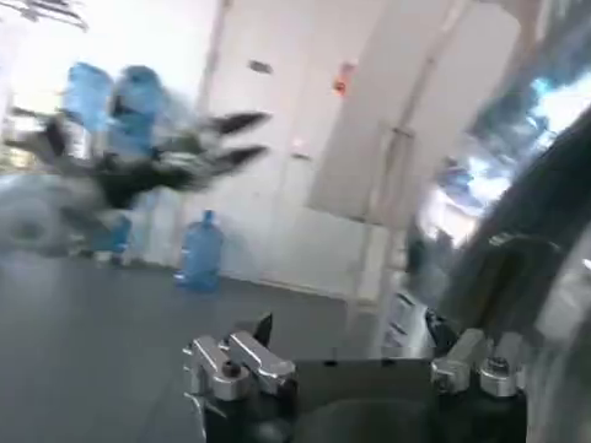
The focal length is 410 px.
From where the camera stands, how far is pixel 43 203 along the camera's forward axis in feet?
1.555

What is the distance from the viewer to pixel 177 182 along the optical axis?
484 millimetres

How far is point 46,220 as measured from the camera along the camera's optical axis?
47.8 centimetres

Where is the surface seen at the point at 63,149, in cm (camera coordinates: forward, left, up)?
(47.9, 25.8, 8.1)

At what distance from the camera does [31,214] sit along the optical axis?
0.474m

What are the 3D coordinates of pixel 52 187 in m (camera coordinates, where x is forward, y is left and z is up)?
(0.475, 0.267, 0.038)

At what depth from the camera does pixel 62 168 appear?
18.77 inches

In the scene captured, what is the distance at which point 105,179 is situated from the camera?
48.1 centimetres

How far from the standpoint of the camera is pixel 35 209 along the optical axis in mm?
473

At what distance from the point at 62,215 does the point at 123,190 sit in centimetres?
7.2

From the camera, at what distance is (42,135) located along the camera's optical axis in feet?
1.516

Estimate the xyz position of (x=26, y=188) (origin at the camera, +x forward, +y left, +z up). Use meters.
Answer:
(0.473, 0.294, 0.036)

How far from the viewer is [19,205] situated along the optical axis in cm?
47.2
